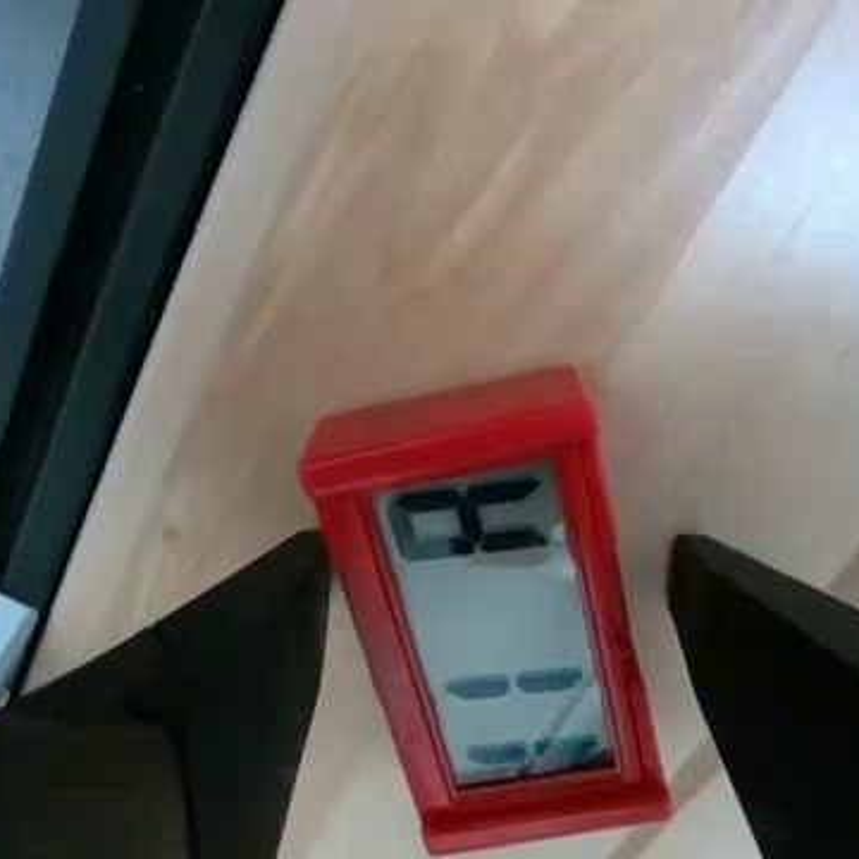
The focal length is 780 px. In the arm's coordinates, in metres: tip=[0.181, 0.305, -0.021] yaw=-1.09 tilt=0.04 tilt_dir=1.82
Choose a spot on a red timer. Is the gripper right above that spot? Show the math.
Red timer: at (487, 607)
Spot straight below the gripper: (504, 565)
Offset right in the image ≈ -0.003 m
Offset up in the image ≈ 0.005 m, ignoring height (the point only appears below the landing spot because of the viewpoint)
Image right, in the arm's axes = (cos(yaw), sin(yaw)) = (cos(-1.09), sin(-1.09)) = (0.462, -0.887)
Image up, in the arm's axes = (-sin(yaw), cos(yaw)) = (0.887, 0.462)
Move = offset right × image right + offset up × image up = -0.003 × (0.462, -0.887) + 0.005 × (0.887, 0.462) = (0.003, 0.005) m
New position = tip + move = (0.181, 0.305) + (0.003, 0.005) = (0.184, 0.310) m
Length of the move = √(0.003² + 0.005²) = 0.006 m
Lined up (within 0.02 m)? 0.006 < 0.02, so yes
